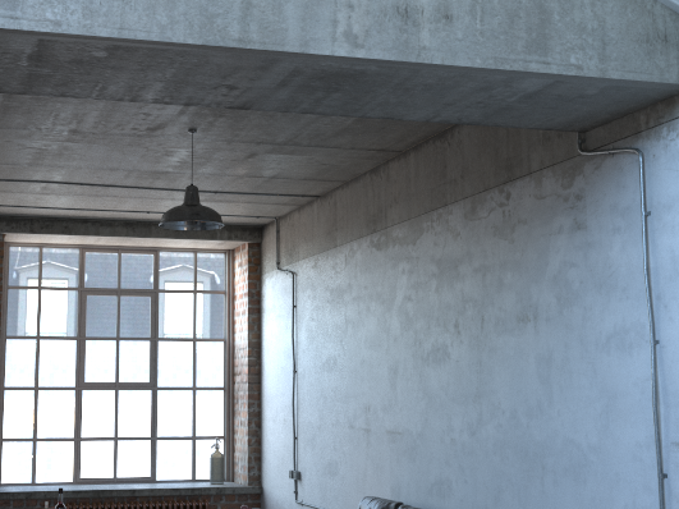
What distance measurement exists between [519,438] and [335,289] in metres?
3.80

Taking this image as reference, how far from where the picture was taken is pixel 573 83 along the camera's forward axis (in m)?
5.88

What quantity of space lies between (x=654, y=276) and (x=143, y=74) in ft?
9.69

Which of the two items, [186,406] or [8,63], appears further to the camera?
[186,406]

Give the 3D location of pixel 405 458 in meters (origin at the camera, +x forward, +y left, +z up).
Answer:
(9.43, -0.53, -1.66)

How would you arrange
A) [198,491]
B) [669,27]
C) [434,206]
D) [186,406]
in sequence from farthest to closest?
[186,406]
[198,491]
[434,206]
[669,27]

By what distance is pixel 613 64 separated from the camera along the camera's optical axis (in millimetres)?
5805

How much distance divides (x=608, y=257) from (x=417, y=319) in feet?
9.06

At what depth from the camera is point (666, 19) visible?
19.5 ft

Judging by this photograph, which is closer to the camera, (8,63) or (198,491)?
(8,63)

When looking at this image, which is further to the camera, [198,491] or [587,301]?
[198,491]

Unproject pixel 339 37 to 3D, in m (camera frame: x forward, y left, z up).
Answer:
(5.31, 0.00, 1.02)

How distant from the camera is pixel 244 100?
6067mm

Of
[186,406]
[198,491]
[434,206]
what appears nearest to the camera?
[434,206]

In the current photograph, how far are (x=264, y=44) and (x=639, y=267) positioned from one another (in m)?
2.58

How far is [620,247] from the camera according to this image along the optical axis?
6607mm

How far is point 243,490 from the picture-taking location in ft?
43.5

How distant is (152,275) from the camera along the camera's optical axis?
14086 mm

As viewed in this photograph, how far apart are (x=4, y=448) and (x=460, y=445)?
684 centimetres

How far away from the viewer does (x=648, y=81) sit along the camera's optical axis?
5.86 metres

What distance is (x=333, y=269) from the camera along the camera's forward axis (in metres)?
11.2

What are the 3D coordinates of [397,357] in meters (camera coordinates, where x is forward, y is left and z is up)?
(9.66, -0.48, -0.86)

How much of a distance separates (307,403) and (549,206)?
16.9 ft
